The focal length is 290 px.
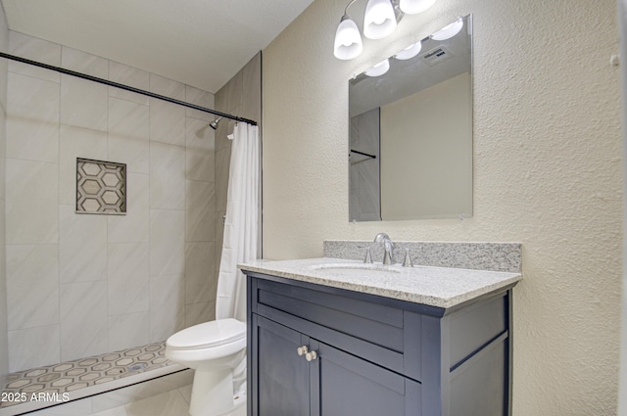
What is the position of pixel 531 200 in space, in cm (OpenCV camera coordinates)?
(69, -2, 93)

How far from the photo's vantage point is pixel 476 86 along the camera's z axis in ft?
3.52

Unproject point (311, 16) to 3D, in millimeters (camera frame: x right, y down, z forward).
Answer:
(-15, -1201, 1825)

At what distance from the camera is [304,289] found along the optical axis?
986 mm

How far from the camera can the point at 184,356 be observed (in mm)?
1505

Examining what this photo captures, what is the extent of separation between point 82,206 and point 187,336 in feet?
4.80

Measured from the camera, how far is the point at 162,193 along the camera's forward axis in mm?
2643

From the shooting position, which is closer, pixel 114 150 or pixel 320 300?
pixel 320 300

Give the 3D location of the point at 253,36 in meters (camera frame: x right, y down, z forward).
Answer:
(-0.44, -1.25, 2.12)

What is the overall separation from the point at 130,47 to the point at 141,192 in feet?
3.75

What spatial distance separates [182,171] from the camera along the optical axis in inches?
109

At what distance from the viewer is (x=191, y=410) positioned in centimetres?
163

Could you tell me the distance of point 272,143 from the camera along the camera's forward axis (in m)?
2.14

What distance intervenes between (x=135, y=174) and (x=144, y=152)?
21cm

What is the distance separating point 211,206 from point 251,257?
3.48 ft

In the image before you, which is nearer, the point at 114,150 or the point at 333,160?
the point at 333,160

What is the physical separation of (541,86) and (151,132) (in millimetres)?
2756

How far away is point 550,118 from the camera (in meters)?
0.90

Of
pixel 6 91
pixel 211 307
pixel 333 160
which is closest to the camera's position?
pixel 333 160

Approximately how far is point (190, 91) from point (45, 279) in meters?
1.97

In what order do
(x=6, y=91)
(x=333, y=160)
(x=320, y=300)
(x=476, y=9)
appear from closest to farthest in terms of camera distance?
(x=320, y=300) < (x=476, y=9) < (x=333, y=160) < (x=6, y=91)

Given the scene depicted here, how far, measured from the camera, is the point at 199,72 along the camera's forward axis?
262 cm

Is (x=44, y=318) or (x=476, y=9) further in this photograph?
(x=44, y=318)
